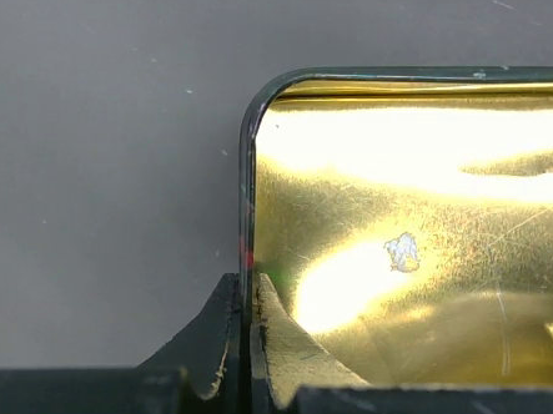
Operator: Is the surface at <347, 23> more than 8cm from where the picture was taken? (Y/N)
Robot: Y
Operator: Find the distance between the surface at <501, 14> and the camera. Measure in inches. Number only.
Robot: 7.1
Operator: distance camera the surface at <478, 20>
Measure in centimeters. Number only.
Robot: 18.2
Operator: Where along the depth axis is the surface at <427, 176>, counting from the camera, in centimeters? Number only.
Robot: 17.4
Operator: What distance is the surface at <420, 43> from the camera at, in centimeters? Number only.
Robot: 18.4
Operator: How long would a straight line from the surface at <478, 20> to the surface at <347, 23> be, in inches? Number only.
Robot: 1.8
